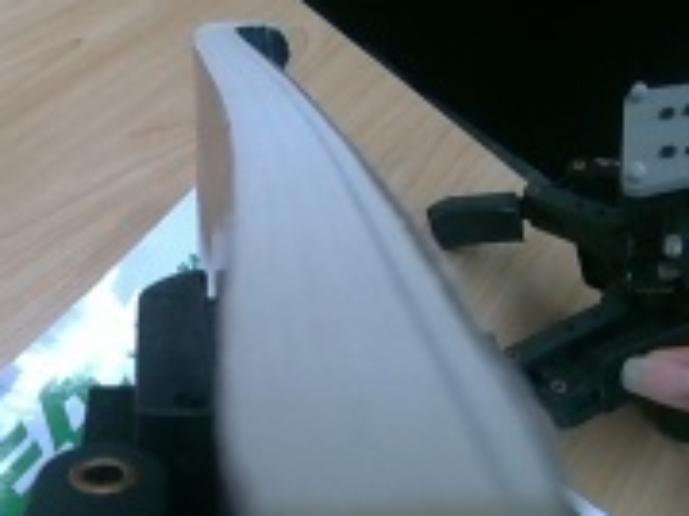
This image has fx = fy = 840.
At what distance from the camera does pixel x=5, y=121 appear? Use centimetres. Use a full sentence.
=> From the lens, pixel x=5, y=121 is about 34.3 cm away.
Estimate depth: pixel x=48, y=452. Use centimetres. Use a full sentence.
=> In this image, the depth of pixel x=48, y=452 is roughly 25.3 cm.
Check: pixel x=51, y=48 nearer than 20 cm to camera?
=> no
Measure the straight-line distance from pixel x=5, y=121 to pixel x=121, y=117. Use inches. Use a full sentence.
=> Measured point to point, pixel x=5, y=121 and pixel x=121, y=117 are 2.1 in apart.
